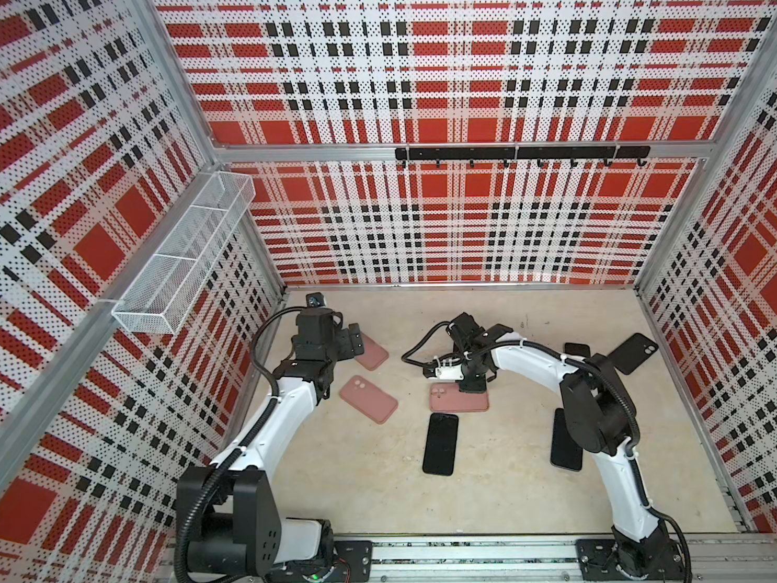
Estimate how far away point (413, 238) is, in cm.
115.6
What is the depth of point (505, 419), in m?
0.944
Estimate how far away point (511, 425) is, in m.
0.941
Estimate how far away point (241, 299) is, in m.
1.070
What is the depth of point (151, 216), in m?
0.750
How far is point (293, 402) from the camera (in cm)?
54.8
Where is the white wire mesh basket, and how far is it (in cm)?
(166, 290), 71.1 cm
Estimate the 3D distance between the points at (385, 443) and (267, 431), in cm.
45.0
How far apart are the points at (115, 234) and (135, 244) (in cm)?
4.6
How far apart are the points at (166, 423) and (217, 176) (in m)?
0.553
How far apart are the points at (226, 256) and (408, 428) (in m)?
0.649
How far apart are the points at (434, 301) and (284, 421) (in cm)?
74.1
